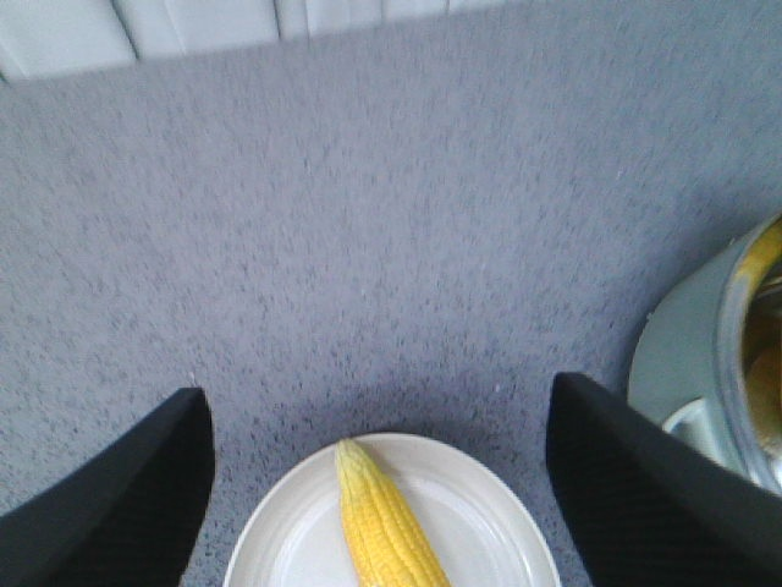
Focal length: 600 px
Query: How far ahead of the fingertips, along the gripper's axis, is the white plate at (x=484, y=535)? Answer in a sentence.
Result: The along-axis distance from the fingertips to the white plate at (x=484, y=535) works out to 188 millimeters.
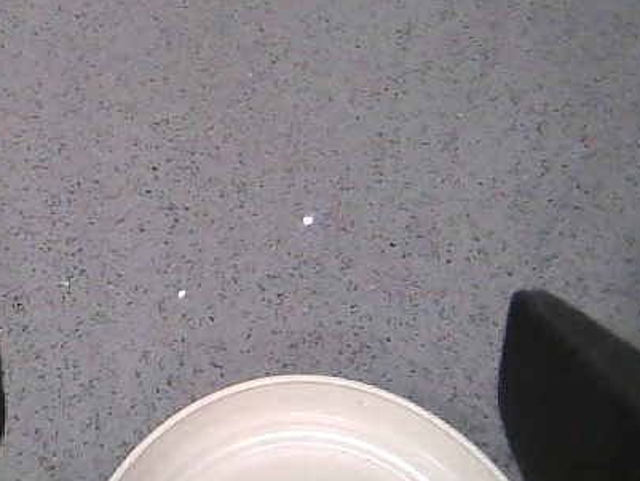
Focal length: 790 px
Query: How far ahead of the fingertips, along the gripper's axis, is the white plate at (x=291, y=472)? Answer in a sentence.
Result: The along-axis distance from the fingertips to the white plate at (x=291, y=472) works out to 170 millimeters.
